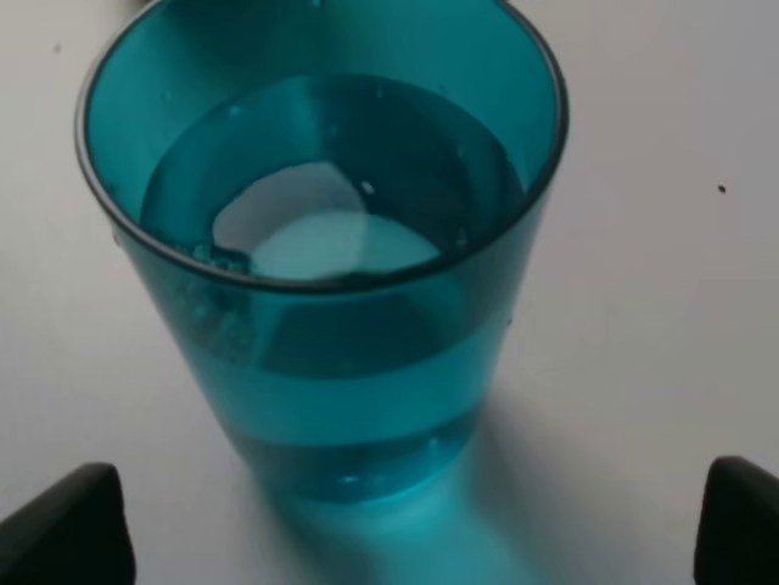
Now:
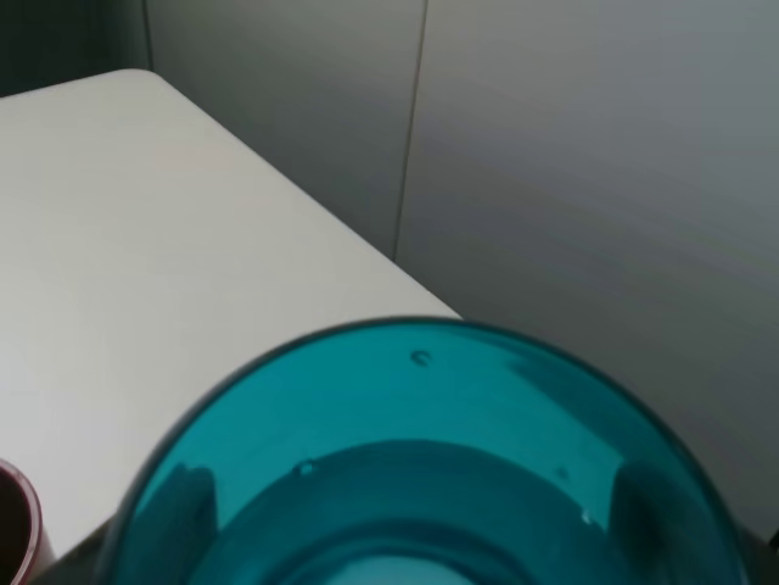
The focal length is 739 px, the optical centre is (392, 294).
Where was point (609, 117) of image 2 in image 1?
out of view
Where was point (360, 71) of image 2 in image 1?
out of view
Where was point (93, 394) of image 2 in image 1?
out of view
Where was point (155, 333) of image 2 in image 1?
out of view
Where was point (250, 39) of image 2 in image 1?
out of view
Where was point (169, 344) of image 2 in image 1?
out of view
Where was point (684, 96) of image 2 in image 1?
out of view
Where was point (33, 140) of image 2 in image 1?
out of view
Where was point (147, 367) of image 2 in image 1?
out of view
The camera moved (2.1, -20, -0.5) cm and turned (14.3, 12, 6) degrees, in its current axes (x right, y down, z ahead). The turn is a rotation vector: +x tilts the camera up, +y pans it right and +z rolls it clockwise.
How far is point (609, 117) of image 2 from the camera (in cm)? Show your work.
Same point in image 1: out of view, so can't triangulate
Estimated depth ≈ 47.0 cm
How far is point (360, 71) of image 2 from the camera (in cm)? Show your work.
Same point in image 1: out of view, so can't triangulate
Estimated depth ≈ 61.3 cm
